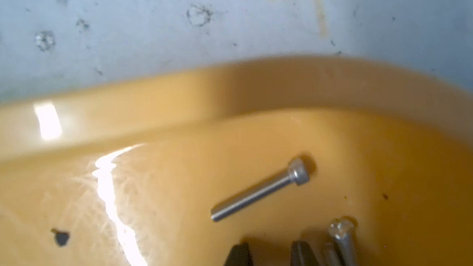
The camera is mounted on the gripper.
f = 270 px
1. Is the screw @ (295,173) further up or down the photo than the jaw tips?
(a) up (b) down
a
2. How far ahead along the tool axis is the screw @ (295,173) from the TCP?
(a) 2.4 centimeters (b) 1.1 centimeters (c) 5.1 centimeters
b
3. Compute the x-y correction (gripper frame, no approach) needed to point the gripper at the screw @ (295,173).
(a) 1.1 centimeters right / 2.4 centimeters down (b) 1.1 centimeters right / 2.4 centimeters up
b
